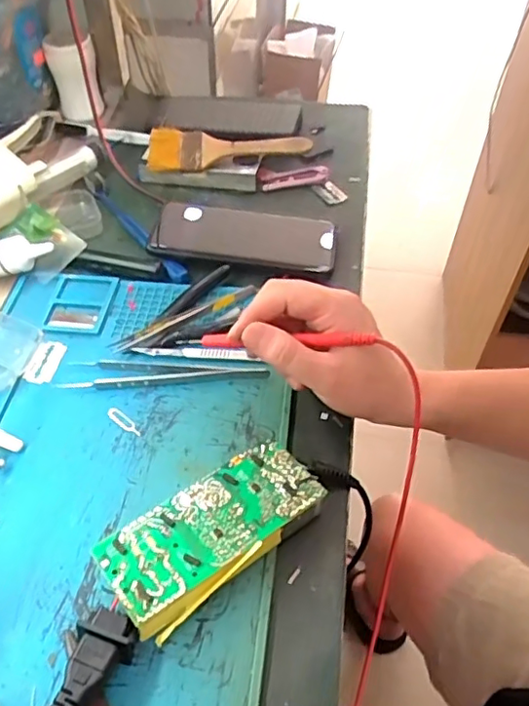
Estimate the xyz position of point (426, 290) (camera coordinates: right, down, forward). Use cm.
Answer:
(46.2, -17.5, 173.6)

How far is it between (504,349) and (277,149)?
0.75m

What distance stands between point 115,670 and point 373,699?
0.82 m

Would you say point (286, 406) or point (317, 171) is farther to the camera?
point (317, 171)

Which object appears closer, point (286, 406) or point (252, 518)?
point (252, 518)

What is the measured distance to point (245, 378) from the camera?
1.444 ft

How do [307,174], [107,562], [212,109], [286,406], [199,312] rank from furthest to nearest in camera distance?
1. [212,109]
2. [307,174]
3. [199,312]
4. [286,406]
5. [107,562]

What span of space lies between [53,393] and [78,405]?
2.4 cm

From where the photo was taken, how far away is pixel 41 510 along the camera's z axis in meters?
0.37

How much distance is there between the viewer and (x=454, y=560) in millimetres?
600

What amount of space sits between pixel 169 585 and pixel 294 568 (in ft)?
0.26

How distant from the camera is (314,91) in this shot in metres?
2.60

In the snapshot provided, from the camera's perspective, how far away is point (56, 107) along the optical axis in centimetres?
72.9

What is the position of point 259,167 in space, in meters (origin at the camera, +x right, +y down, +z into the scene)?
(-0.006, -0.190, 0.630)

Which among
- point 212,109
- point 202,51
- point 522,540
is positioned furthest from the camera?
point 202,51

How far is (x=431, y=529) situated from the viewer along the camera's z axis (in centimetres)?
61.5

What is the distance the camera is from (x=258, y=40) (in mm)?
2226

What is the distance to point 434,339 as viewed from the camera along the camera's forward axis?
185.5 cm

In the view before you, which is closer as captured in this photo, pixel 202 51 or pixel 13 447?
pixel 13 447

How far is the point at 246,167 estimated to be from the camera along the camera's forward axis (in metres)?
0.61

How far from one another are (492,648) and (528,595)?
68 millimetres

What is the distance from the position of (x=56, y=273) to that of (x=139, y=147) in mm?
240

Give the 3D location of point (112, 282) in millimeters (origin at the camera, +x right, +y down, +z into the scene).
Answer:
(-133, -60, 515)
